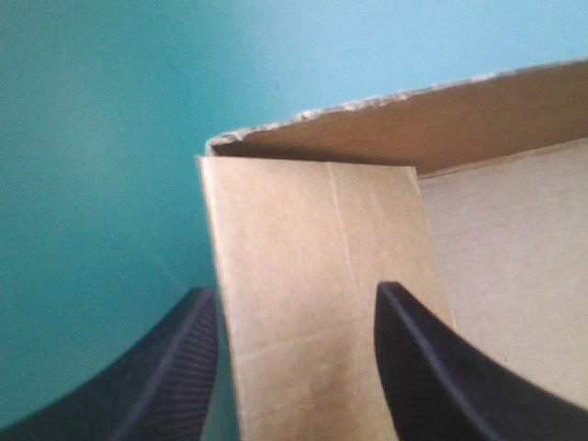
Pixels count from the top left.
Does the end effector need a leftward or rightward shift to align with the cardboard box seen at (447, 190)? Right
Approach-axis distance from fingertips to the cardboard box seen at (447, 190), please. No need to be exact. 10 cm
